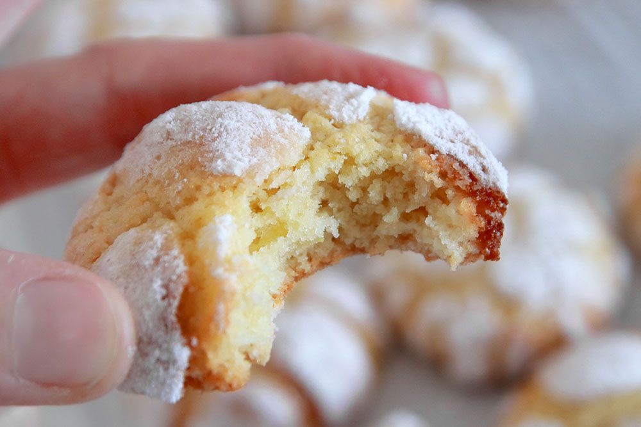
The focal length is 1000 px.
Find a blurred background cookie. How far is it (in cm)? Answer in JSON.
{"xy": [510, 289], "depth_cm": 19.0}
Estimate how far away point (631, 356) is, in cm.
17.2
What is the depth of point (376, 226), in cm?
11.2
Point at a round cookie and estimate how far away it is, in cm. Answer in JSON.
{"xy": [274, 216], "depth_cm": 10.3}
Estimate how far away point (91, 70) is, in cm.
14.7
